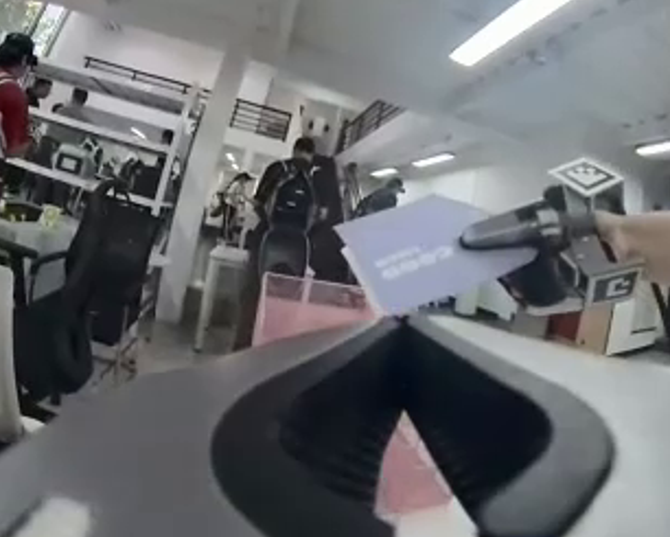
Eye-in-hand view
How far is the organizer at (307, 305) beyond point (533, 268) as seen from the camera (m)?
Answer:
0.40
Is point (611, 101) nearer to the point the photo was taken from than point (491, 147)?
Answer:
Yes.
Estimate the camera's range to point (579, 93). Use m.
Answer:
2.44
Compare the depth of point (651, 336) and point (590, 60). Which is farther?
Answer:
point (651, 336)
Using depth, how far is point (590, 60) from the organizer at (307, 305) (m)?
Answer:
3.00
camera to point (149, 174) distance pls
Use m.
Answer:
2.52
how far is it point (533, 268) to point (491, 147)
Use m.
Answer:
4.60
